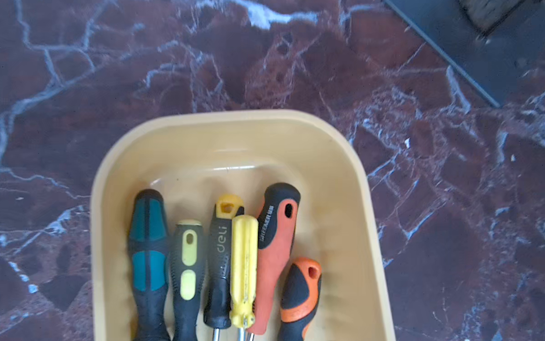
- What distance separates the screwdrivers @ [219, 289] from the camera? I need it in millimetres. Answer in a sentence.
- In this image, the depth of the screwdrivers @ [219, 289] is roughly 204 millimetres.
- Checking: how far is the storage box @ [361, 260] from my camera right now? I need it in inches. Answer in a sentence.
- In camera coordinates, the storage box @ [361, 260] has a depth of 8 inches.
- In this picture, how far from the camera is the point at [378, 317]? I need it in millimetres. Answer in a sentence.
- The estimated depth of the point at [378, 317] from the camera is 189 millimetres.
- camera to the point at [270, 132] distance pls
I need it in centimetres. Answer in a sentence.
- The point at [270, 132] appears at a camera distance of 21 centimetres.
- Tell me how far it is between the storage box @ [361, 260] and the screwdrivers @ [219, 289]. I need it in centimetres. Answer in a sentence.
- The Euclidean distance from the storage box @ [361, 260] to the screwdrivers @ [219, 289] measures 9 centimetres.
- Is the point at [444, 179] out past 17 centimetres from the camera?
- Yep.
